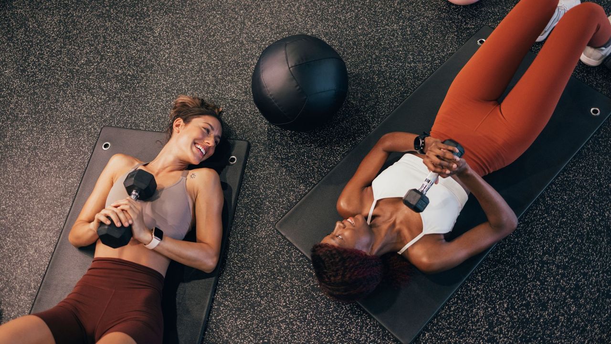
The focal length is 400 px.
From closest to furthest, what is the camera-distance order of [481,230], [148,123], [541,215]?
[481,230]
[541,215]
[148,123]

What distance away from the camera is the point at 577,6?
1.58 meters

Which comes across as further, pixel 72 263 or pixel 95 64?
pixel 95 64

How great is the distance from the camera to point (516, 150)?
158cm

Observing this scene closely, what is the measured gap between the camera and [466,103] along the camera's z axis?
1.63 meters

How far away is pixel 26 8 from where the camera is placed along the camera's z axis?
2.61 metres

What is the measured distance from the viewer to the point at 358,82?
7.18 ft

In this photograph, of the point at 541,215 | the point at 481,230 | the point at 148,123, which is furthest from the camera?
the point at 148,123

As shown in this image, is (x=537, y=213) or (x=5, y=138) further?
(x=5, y=138)

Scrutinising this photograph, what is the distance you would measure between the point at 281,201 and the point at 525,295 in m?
1.18

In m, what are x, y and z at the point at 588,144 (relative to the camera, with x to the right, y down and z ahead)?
(1.40, -0.14, 1.96)

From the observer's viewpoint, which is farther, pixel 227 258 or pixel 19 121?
pixel 19 121

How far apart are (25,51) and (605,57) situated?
10.9 ft

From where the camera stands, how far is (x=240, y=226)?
1935mm

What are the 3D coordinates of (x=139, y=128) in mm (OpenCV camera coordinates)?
(-920, -240, 2191)

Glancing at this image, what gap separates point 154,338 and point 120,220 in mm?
464

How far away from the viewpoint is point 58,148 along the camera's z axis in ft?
7.14

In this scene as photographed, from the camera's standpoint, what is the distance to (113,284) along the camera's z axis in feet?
5.08

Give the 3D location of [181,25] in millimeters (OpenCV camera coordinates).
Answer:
(-769, -908, 2453)

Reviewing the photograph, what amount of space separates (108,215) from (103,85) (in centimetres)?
122

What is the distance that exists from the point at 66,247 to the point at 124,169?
467mm

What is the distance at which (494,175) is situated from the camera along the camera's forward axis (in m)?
1.78

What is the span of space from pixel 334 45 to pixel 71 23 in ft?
5.58
